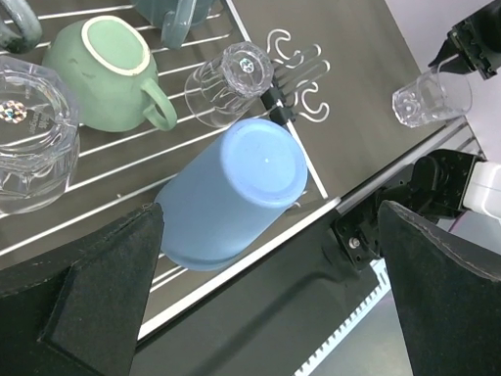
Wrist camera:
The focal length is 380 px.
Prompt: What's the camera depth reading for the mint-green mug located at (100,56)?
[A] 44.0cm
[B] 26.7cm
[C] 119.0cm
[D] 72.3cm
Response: B

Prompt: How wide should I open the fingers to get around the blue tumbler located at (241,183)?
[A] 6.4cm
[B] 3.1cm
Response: A

